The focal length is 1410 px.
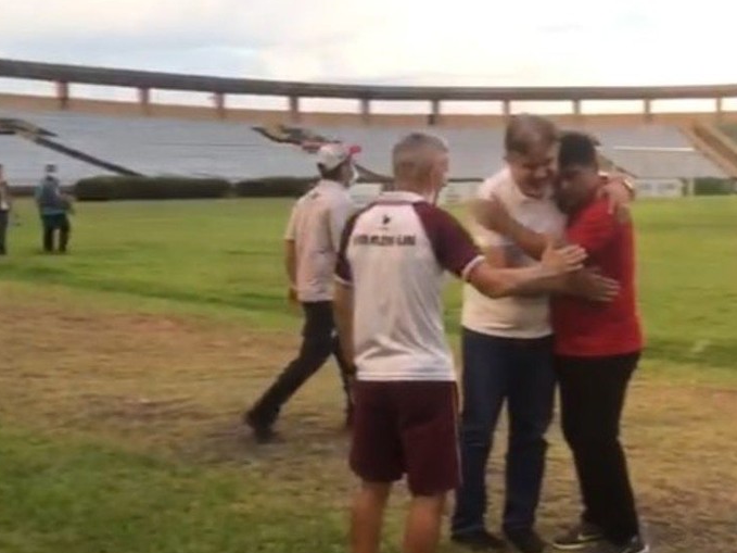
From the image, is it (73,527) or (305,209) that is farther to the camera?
(305,209)

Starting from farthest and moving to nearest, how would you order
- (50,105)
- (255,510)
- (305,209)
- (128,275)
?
(50,105) > (128,275) > (305,209) > (255,510)

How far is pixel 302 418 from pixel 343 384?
0.43 m

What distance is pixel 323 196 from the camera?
8.39 m

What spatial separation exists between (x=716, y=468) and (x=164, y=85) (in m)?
68.3

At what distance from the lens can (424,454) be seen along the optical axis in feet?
16.6

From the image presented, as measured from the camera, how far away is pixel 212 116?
7716 cm

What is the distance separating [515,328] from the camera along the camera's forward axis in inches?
237

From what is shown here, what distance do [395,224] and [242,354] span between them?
763 centimetres

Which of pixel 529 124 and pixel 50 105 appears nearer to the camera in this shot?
pixel 529 124

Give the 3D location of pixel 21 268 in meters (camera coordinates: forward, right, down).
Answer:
(21.62, -5.37, -0.12)

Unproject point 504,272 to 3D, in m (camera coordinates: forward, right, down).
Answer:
(5.37, 0.52, -0.02)

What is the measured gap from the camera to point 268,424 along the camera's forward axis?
868 centimetres

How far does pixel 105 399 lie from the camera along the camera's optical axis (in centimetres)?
1014

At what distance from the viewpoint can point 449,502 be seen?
23.2 ft

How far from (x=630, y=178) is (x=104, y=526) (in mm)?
2917

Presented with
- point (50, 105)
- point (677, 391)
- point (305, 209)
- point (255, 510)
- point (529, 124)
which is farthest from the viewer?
point (50, 105)

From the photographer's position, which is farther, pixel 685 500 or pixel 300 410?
pixel 300 410

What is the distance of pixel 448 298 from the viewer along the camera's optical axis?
17751 mm

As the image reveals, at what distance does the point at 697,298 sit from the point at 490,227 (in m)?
13.0

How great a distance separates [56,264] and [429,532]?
1797 centimetres

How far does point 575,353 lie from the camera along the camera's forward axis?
588 cm

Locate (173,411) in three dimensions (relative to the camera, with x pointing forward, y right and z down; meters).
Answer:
(9.63, -1.34, 0.93)
